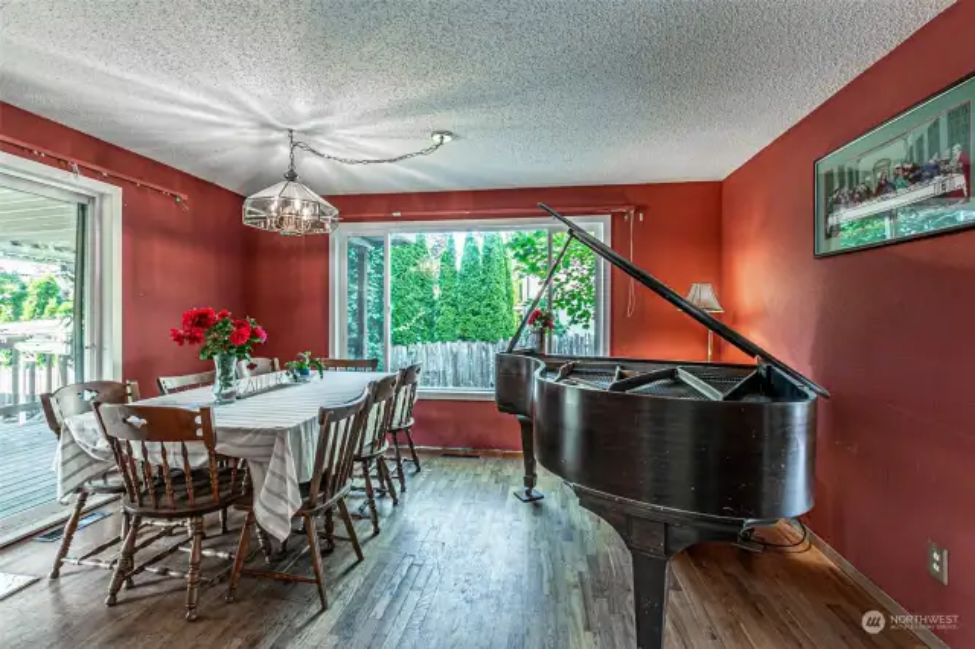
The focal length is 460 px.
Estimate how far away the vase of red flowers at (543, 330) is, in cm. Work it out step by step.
Edges: (544, 310), (538, 352)
Physical size ~ 35.9 cm
Size in pixels = sqrt((544 - 538)**2 + (352 - 310)**2) = 42 px
Distance = focal length * physical size / size in pixels = 460 * 35.9 / 42 = 393.2 cm
